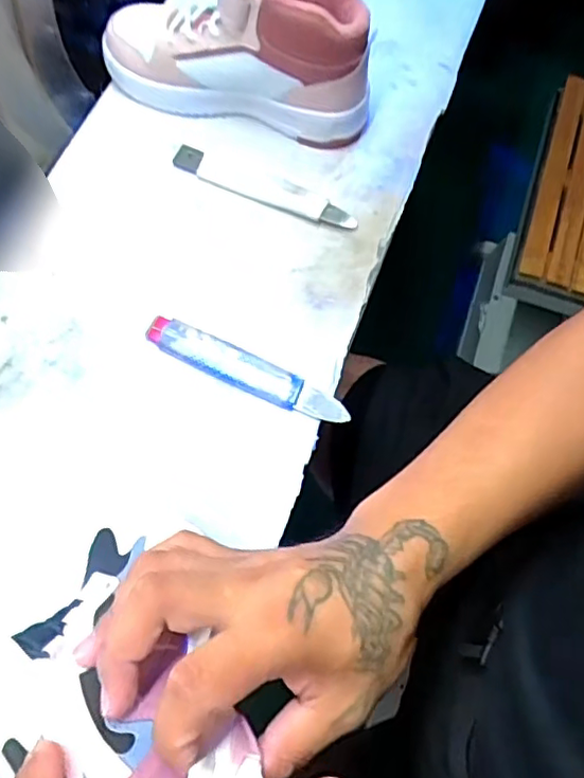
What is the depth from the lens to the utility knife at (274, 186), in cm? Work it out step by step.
Opposite edges: (175, 153), (358, 223)
True size across the view ≈ 16.8 cm
Size in pixels = √((358 − 175)² + (223 − 153)²) = 196 px
Focal length ≈ 630 px
Depth = focal length × true size ÷ size in pixels = 630 × 16.8 ÷ 196 = 54.0 cm
